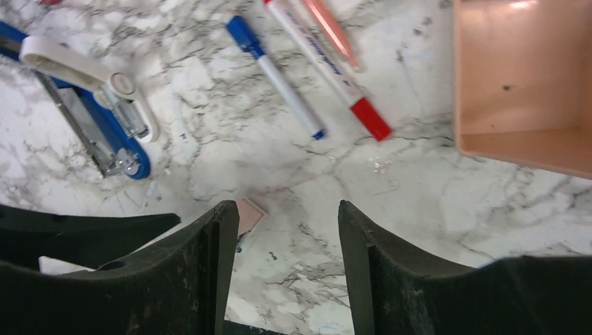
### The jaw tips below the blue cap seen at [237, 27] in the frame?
Yes.

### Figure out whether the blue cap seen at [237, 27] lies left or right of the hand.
Left, I think.

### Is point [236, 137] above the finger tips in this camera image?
Yes.

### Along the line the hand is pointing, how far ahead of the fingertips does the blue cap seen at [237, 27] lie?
I'd say 0.128 meters.

